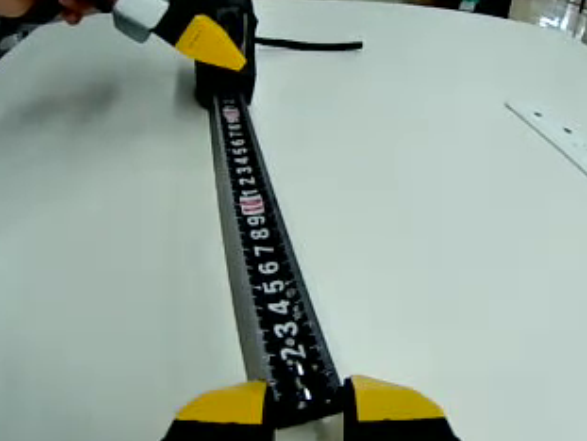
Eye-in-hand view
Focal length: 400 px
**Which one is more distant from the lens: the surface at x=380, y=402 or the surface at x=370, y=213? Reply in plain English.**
The more distant is the surface at x=370, y=213.

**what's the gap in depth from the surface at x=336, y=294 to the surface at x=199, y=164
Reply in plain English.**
Approximately 66 mm.

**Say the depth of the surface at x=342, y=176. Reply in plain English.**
It's 238 mm away.

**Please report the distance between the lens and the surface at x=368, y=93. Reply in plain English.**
The surface at x=368, y=93 sits about 330 mm away.

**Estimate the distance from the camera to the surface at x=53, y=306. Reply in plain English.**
Depth: 156 mm.

